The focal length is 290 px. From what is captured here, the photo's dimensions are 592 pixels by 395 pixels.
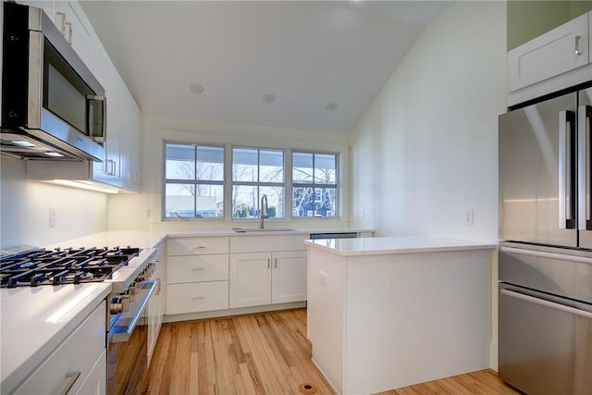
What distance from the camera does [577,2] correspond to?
7.46 ft

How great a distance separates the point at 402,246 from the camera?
197 cm

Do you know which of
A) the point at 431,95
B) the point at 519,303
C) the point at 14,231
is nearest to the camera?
the point at 14,231

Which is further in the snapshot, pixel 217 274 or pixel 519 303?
pixel 217 274

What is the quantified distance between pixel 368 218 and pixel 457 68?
6.24ft

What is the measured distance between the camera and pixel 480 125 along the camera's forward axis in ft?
7.42

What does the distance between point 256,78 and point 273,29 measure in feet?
1.90

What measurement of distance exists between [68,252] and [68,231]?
2.52 ft

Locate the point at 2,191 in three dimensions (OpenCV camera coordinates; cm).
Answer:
(-145, -3, 146)

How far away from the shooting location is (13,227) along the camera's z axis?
154cm

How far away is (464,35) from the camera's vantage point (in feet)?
7.96

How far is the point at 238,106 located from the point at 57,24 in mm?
2169

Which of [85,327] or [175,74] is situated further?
[175,74]

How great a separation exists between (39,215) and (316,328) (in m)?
1.92

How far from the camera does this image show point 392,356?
1.87 m

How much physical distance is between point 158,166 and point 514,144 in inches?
130

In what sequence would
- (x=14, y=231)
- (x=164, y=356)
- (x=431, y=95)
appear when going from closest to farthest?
(x=14, y=231) < (x=164, y=356) < (x=431, y=95)

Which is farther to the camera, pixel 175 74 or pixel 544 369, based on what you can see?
pixel 175 74

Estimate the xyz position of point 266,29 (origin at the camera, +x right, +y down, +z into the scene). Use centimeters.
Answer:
(-26, -153, 268)

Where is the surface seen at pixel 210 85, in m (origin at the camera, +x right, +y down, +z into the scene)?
(-0.91, -1.19, 3.14)

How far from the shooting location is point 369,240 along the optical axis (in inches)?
87.2

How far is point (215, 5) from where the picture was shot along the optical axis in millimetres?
2443

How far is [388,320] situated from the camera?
6.12 ft
